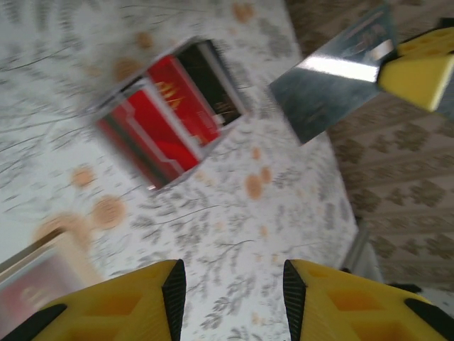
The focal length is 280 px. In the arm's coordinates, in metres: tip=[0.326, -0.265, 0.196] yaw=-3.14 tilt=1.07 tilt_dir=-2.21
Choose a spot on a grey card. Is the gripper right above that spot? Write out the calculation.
Grey card: pixel (333, 89)
Spot straight below the gripper: (65, 268)
Error right in the image ≈ 0.087 m
Error up in the image ≈ 0.112 m
Image right, in the arm's axes = (cos(yaw), sin(yaw)) = (cos(-3.14), sin(-3.14)) = (-1.000, -0.002)
Image up, in the arm's axes = (-sin(yaw), cos(yaw)) = (0.002, -1.000)
Move = error right * image right + error up * image up = 0.087 * (-1.000, -0.002) + 0.112 * (0.002, -1.000) = (-0.087, -0.112) m
New position = tip + move = (0.326, -0.265) + (-0.087, -0.112) = (0.239, -0.377) m
Length of the move = sqrt((-0.087)^2 + (-0.112)^2) = 0.142 m
Lined up (within 0.02 m)? 0.142 >= 0.02, so no
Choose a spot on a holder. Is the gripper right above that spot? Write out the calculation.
Holder: pixel (42, 277)
Spot straight below the gripper: (65, 268)
Error right in the image ≈ -0.014 m
Error up in the image ≈ -0.006 m
Image right, in the arm's axes = (cos(yaw), sin(yaw)) = (cos(-3.14), sin(-3.14)) = (-1.000, -0.002)
Image up, in the arm's axes = (-sin(yaw), cos(yaw)) = (0.002, -1.000)
Move = error right * image right + error up * image up = -0.014 * (-1.000, -0.002) + (-0.006) * (0.002, -1.000) = (0.014, 0.006) m
New position = tip + move = (0.326, -0.265) + (0.014, 0.006) = (0.340, -0.259) m
Length of the move = sqrt(0.014^2 + 0.006^2) = 0.015 m
Lined up (within 0.02 m)? 0.015 < 0.02, so yes
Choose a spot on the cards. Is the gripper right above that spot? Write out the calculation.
Cards: pixel (170, 114)
Spot straight below the gripper: (65, 268)
Error right in the image ≈ 0.052 m
Error up in the image ≈ 0.134 m
Image right, in the arm's axes = (cos(yaw), sin(yaw)) = (cos(-3.14), sin(-3.14)) = (-1.000, -0.002)
Image up, in the arm's axes = (-sin(yaw), cos(yaw)) = (0.002, -1.000)
Move = error right * image right + error up * image up = 0.052 * (-1.000, -0.002) + 0.134 * (0.002, -1.000) = (-0.052, -0.134) m
New position = tip + move = (0.326, -0.265) + (-0.052, -0.134) = (0.274, -0.399) m
Length of the move = sqrt((-0.052)^2 + (-0.134)^2) = 0.144 m
Lined up (within 0.02 m)? 0.144 >= 0.02, so no
